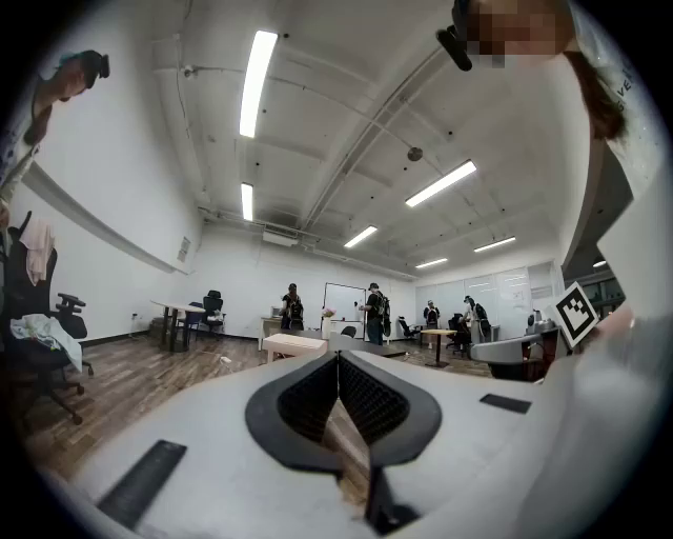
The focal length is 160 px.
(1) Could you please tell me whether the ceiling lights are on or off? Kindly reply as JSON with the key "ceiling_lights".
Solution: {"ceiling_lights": "on"}
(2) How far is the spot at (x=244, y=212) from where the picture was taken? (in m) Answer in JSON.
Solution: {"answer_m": 3.06}
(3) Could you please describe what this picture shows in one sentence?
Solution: A fisheye view past a dark gripper shows a white-walled room with a wood-look floor, where several people are standing among tables and office chairs.
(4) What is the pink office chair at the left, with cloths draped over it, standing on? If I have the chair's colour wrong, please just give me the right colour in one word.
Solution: Black
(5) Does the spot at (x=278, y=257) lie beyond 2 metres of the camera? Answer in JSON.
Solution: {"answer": true}
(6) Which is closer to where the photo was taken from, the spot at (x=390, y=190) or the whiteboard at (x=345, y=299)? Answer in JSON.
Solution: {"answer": "spot at (x=390, y=190)"}
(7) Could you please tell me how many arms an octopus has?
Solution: An octopus has eight arms.
